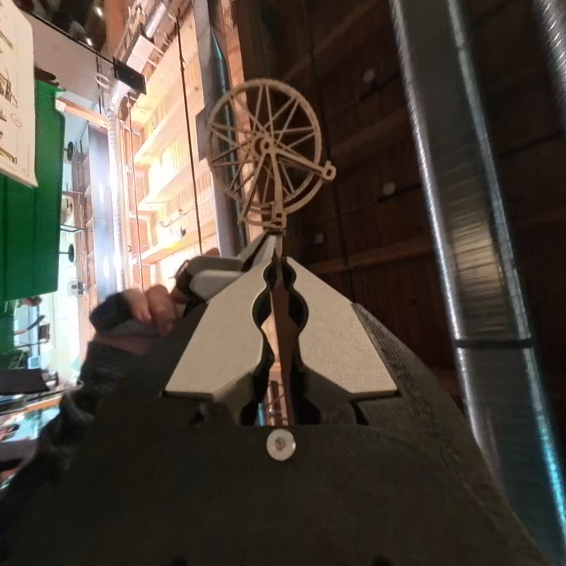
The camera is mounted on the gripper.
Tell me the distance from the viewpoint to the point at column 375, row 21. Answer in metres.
2.508
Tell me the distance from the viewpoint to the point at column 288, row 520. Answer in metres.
0.041
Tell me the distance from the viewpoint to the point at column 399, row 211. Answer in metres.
2.515
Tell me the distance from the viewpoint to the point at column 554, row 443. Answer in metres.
1.447
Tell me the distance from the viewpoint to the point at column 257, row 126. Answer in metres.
0.152
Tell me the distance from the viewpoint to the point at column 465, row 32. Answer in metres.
1.703
